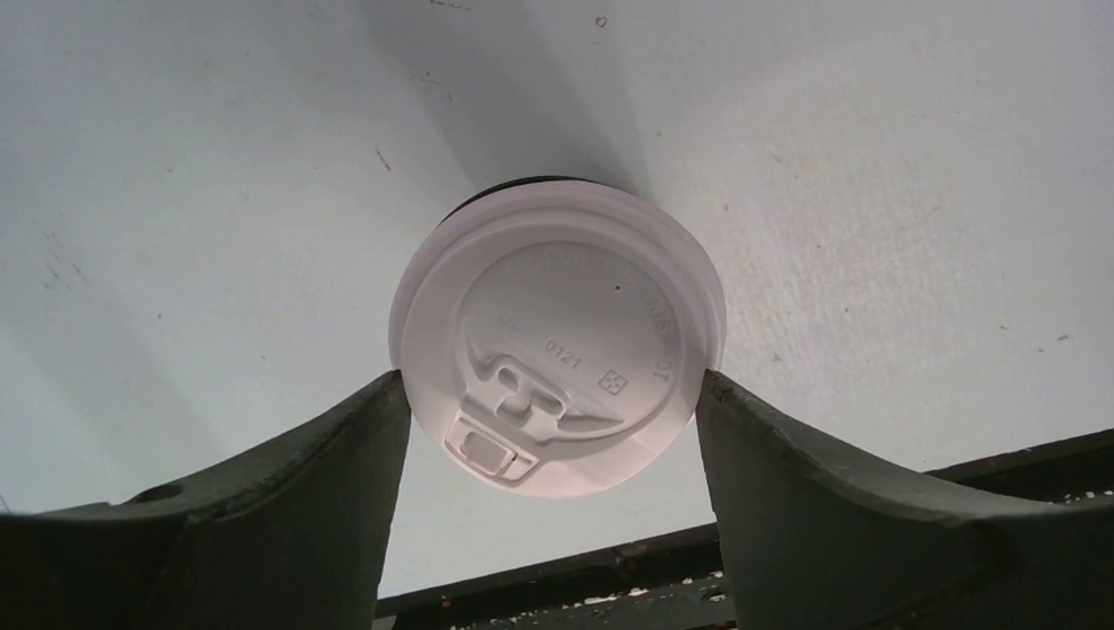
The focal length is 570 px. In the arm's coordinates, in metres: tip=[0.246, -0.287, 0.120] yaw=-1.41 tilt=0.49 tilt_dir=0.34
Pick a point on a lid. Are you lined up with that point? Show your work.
Lid: pixel (558, 309)
Spot straight below the gripper: (554, 384)
Gap right in the picture ~ 0.002 m
Gap up in the picture ~ 0.022 m
Picture right, in the arm's axes = (cos(yaw), sin(yaw)) = (cos(-1.41), sin(-1.41)) = (0.160, -0.987)
Picture up, in the arm's axes = (-sin(yaw), cos(yaw)) = (0.987, 0.160)
Move = gap right * picture right + gap up * picture up = 0.002 * (0.160, -0.987) + 0.022 * (0.987, 0.160) = (0.022, 0.002) m
Goal = tip + move = (0.246, -0.287) + (0.022, 0.002) = (0.268, -0.285) m
Distance to move = sqrt(0.022**2 + 0.002**2) = 0.022 m
Lined up (within 0.02 m)? 0.022 >= 0.02, so no
